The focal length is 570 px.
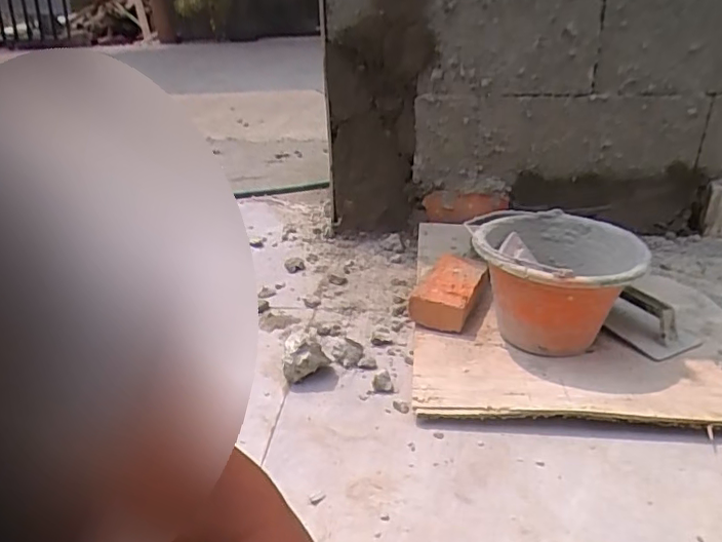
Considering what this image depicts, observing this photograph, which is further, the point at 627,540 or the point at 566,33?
the point at 566,33

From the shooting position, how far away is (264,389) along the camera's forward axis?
0.870 meters

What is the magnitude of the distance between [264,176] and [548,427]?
1.279 metres

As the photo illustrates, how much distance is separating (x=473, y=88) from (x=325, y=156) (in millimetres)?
919

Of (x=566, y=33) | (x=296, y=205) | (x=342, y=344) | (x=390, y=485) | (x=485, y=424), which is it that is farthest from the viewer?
(x=296, y=205)

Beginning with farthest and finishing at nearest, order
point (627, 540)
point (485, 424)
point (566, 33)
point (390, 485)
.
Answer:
point (566, 33)
point (485, 424)
point (390, 485)
point (627, 540)

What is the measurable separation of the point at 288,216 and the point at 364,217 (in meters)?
0.241

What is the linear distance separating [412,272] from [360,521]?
0.593 m

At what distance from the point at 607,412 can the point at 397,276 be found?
505mm

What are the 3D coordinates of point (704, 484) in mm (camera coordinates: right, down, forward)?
(407, 253, 682)

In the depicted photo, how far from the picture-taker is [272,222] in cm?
141.3

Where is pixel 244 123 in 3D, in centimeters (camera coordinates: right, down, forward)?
(-51.9, -65.6, 256.0)

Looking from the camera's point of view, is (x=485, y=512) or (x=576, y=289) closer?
(x=485, y=512)

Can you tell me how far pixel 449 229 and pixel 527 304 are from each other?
431 mm

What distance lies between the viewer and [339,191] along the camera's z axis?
130.1cm

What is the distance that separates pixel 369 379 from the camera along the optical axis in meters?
0.868

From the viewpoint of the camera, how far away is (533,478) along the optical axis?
2.281 feet

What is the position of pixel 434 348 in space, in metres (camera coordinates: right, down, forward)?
(0.118, 0.125, 0.926)

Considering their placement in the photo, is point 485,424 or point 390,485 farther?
point 485,424

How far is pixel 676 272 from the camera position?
3.753 feet

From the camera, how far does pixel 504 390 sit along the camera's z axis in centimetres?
80.5

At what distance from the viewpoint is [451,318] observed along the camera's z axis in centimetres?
95.3

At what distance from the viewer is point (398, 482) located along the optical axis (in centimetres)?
69.9
